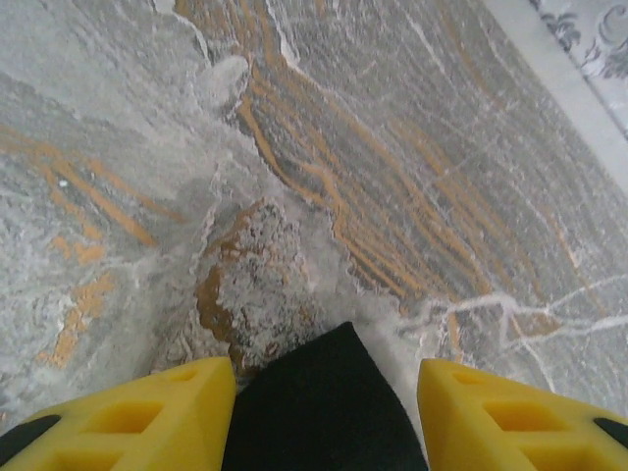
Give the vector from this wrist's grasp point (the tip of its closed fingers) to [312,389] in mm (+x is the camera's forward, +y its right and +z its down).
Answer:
(4, -3, 4)

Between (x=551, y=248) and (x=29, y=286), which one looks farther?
(x=551, y=248)

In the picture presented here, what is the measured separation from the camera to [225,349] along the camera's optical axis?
93mm

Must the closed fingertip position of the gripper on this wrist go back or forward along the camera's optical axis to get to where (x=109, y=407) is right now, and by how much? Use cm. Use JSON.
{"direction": "back", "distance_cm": 2.5}

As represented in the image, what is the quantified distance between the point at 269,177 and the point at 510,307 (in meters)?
0.082

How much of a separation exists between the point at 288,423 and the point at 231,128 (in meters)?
0.073

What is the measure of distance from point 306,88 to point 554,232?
8.8 centimetres

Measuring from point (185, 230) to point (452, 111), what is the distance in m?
0.079

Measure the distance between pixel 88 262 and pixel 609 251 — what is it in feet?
0.503

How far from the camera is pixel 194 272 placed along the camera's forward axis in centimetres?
9.1

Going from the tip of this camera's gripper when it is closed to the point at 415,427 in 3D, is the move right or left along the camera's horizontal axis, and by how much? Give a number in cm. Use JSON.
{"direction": "right", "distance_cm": 2.6}

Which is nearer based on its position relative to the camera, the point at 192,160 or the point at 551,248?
the point at 192,160

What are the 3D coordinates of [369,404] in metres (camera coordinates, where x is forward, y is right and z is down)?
(0.100, 0.013, 0.044)

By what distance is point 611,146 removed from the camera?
0.125 m

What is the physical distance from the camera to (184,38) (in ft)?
0.292

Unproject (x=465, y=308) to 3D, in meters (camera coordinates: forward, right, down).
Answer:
(0.112, 0.043, 0.021)

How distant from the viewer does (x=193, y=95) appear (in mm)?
90

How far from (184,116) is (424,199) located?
0.215ft

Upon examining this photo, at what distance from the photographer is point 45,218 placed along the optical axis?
82mm

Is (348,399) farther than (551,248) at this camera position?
No

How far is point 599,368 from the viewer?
12.6 cm

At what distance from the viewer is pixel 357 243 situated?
0.102 m

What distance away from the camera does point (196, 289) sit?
3.59 inches

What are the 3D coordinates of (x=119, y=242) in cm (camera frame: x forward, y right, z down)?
(8.6, -4.5, 0.2)

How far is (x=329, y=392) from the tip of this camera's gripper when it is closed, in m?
0.007
